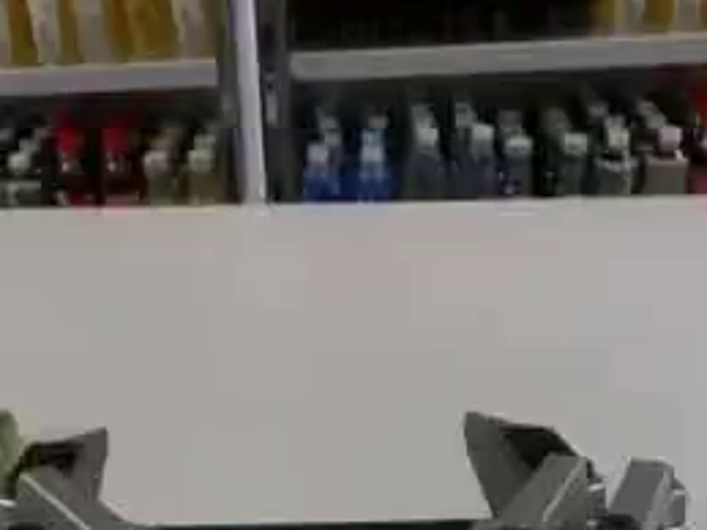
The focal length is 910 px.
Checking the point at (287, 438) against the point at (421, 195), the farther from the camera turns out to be the point at (421, 195).
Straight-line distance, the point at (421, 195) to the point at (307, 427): 1005 mm.
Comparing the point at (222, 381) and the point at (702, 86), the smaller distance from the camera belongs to the point at (222, 381).
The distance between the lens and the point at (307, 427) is 427 mm.
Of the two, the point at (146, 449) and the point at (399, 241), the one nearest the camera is the point at (146, 449).
